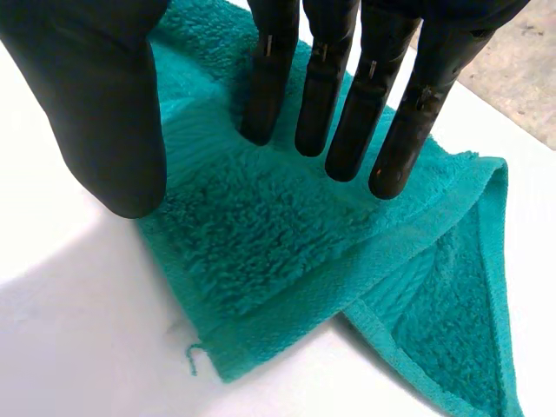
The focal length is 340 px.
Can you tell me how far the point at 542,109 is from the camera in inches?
20.77

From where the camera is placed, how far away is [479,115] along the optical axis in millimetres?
464

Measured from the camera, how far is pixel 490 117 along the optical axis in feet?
1.592

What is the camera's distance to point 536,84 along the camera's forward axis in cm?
51.8

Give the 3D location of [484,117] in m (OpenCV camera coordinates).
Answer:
(0.287, -0.121, 0.466)

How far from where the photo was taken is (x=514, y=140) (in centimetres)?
46.1

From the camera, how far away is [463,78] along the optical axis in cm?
56.1

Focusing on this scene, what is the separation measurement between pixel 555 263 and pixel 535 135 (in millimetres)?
395

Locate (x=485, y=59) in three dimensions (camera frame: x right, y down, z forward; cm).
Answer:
(33.2, -23.1, 53.6)

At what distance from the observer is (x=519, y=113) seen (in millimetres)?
544

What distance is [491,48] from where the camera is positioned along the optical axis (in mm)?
526

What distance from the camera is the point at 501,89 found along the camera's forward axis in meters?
0.542

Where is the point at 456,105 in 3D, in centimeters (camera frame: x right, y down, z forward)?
(23.3, -12.8, 43.5)
